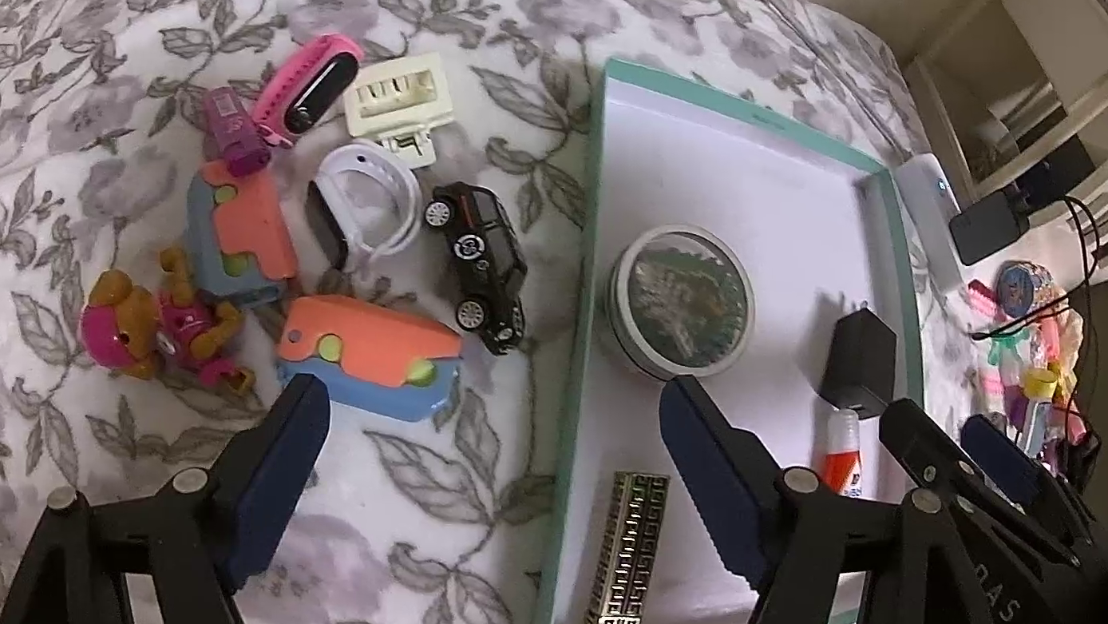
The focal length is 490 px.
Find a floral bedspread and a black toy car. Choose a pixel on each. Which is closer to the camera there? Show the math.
Floral bedspread: at (415, 579), depth ≈ 16.7 cm
Black toy car: at (491, 265), depth ≈ 19.0 cm
Compare the depths: 16.7 < 19.0
Answer: floral bedspread
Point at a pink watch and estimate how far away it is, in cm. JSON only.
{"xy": [314, 77], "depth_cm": 20.0}
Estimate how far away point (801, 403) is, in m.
0.218
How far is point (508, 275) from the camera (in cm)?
19.0
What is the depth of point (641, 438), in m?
0.201
